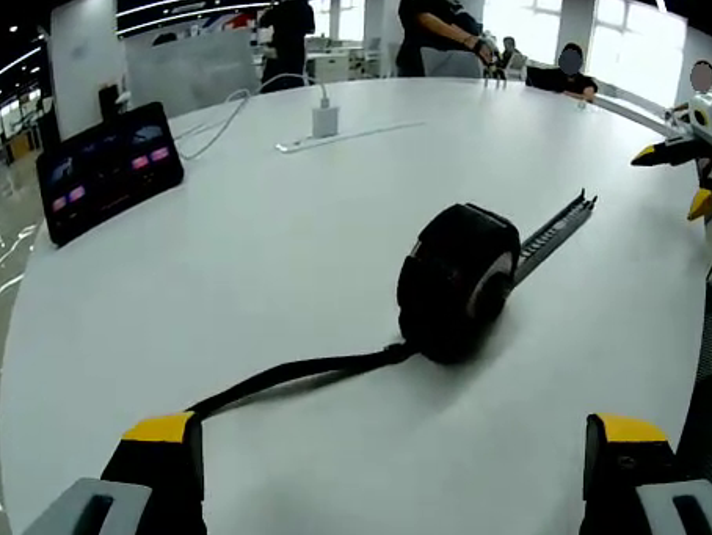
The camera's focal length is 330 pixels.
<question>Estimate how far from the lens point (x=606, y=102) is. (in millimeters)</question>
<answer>2354 mm</answer>
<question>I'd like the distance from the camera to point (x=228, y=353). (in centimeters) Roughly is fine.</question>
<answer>21 cm</answer>
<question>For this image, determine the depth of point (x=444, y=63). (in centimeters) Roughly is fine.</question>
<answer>136 cm</answer>
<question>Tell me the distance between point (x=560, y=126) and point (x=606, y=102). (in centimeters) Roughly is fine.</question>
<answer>281 cm</answer>
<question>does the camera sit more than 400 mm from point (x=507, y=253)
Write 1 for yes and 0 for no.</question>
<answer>0</answer>
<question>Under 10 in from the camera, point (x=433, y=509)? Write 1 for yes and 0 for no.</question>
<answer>1</answer>
